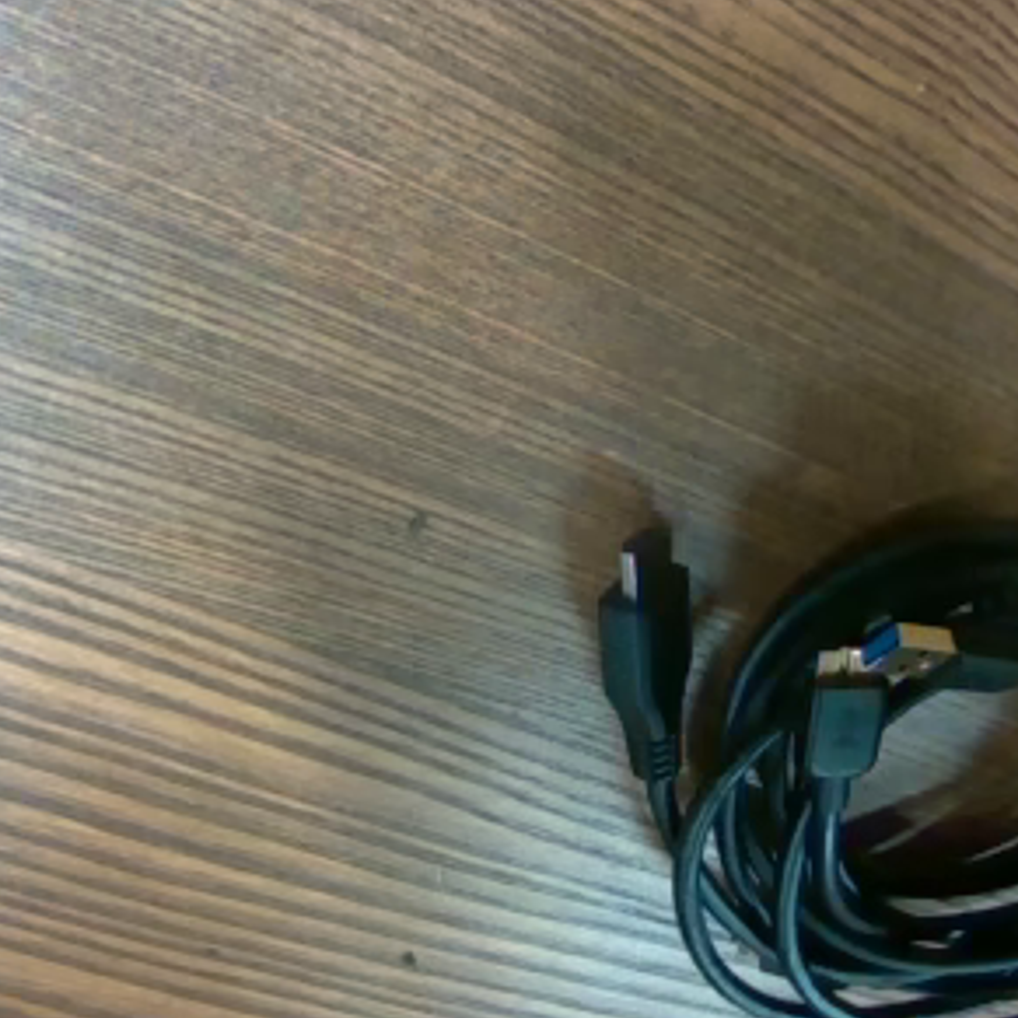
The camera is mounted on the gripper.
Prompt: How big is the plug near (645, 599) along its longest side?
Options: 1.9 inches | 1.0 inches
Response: 1.9 inches

